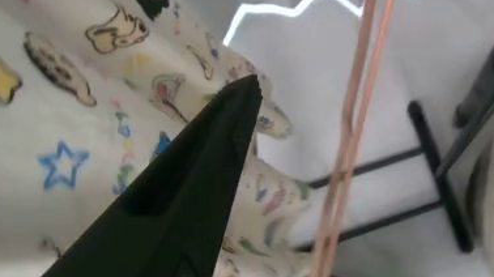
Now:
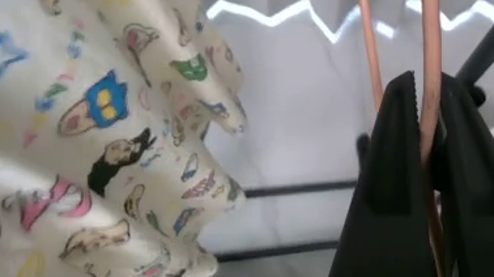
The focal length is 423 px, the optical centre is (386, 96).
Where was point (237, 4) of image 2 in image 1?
[258, 4]
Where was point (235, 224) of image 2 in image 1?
[312, 214]
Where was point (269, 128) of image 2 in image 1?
[320, 117]
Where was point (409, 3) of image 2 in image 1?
out of view
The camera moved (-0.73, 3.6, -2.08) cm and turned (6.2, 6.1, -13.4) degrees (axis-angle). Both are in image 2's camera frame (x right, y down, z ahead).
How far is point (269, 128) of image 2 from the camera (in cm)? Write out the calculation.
In image 1: (320, 117)
Lens distortion: small
Corrected for the turn = (320, 117) rotated by (-6.2, -6.1, 13.4) degrees = (264, 142)
Disparity in y = 142 - 128 = 14 px
Pixels from centre = 142 - 96 = 46 px
Depth = (focal length * move down - pixels from centre * move ahead) / disparity = (423 * 3.6 - 46 * (-2.08)) / 14 = (1522.8 - (-95.68)) / 14 = 1618.48 / 14 = 115.6 cm
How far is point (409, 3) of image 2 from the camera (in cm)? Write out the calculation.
In image 1: out of view, so can't triangulate
Depth by eye: about 126.4 cm
